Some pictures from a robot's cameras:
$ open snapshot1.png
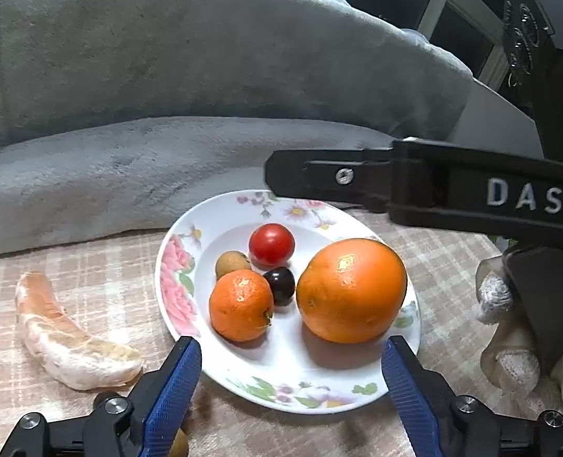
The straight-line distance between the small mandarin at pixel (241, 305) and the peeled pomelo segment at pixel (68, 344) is 0.10 meters.
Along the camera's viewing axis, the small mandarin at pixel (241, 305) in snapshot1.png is 0.16 meters out.
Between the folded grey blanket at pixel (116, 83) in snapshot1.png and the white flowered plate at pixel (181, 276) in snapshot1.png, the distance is 0.15 meters.
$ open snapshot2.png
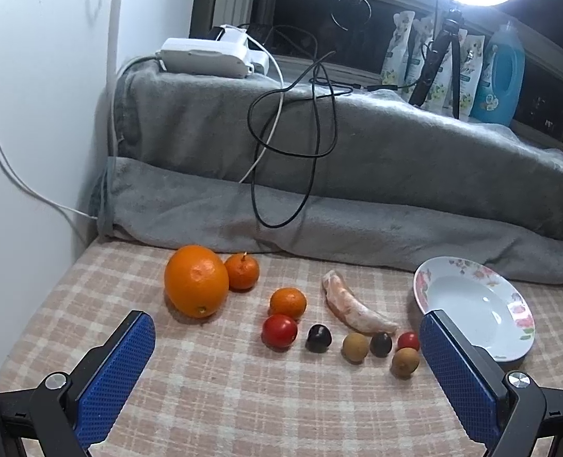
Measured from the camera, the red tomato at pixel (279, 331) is 0.28 meters away.
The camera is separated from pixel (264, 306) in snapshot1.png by 0.17 meters.
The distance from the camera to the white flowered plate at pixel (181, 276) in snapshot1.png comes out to 0.19 meters.
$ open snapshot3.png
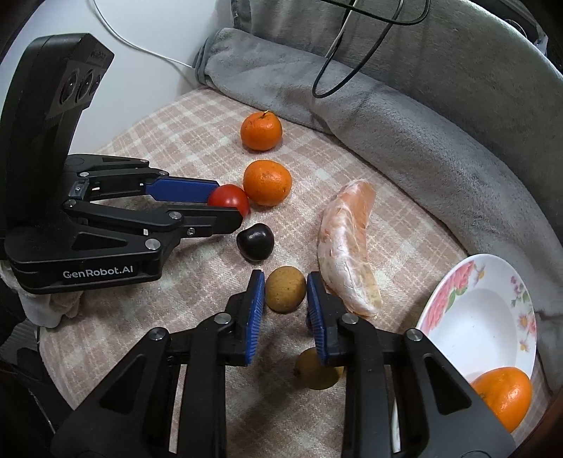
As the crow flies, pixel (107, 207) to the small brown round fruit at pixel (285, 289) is 0.10 meters.
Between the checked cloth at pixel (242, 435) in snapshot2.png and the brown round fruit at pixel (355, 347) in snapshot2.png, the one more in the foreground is the checked cloth.
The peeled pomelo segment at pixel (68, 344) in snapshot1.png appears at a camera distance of 0.13 meters.
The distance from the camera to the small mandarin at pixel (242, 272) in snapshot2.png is 0.33 meters.
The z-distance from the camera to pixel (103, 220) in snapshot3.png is 0.08 meters.
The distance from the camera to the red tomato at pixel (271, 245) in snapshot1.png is 0.22 meters.
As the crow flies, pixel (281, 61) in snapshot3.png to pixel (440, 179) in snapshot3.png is 0.22 meters.
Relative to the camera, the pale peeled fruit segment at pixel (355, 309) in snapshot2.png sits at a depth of 0.31 meters.
